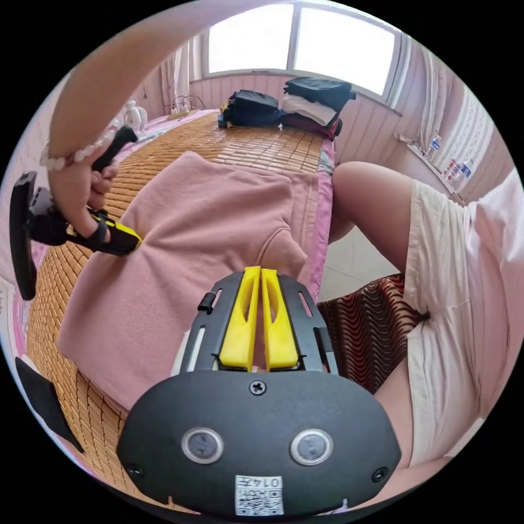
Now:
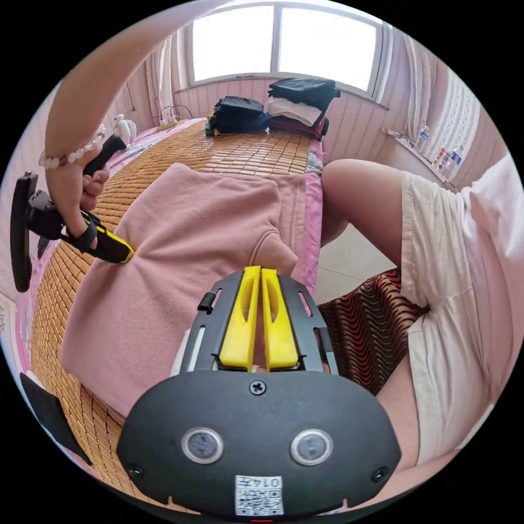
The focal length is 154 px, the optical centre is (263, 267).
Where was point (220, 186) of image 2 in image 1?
[233, 178]
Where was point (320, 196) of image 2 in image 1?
[330, 196]
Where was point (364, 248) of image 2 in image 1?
[368, 251]
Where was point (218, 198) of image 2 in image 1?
[230, 190]
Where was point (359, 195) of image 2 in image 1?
[369, 199]
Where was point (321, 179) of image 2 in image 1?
[332, 179]
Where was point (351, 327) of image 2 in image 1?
[351, 327]
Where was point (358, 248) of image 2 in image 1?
[362, 250]
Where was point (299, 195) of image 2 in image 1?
[312, 194]
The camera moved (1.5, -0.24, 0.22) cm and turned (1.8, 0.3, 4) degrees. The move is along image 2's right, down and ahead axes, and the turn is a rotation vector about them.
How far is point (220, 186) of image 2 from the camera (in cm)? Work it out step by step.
Match in image 1: (233, 178)
Lens distortion: too large to triangulate
Depth by eye ≈ 38.7 cm
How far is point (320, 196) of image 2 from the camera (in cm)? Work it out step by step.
Match in image 1: (330, 196)
Lens distortion: too large to triangulate
Depth by eye ≈ 44.5 cm
